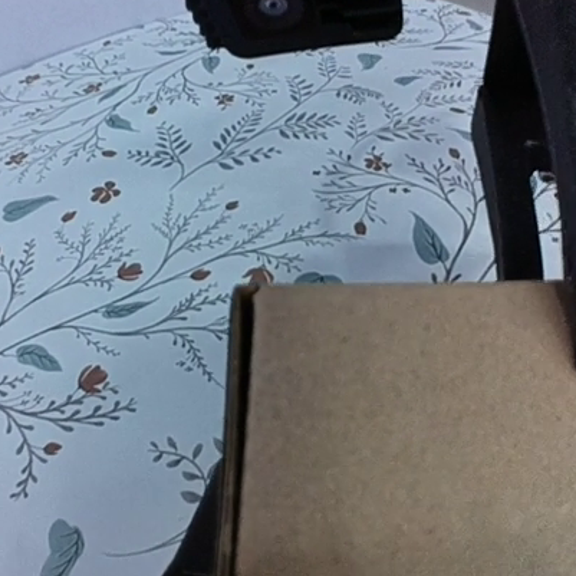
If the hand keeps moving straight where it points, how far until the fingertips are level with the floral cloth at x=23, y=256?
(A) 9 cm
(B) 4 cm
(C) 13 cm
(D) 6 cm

C

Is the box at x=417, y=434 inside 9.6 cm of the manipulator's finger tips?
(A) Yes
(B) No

A

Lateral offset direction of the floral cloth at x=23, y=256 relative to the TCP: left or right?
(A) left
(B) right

A

